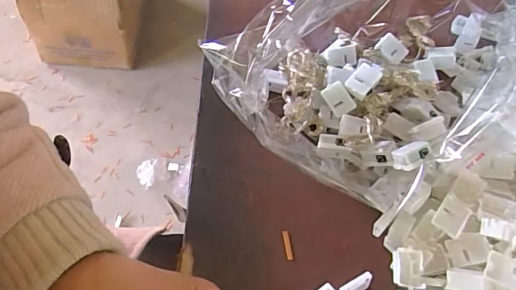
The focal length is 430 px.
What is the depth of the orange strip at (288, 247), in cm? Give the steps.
Edge pixels: (284, 230), (290, 261)
Actual span ≈ 2.4 cm
Apparent span = sqrt((290 - 284)^2 + (261 - 230)^2) = 32 px
Depth = focal length * actual span / apparent span = 430 * 2.4 / 32 = 32.2 cm
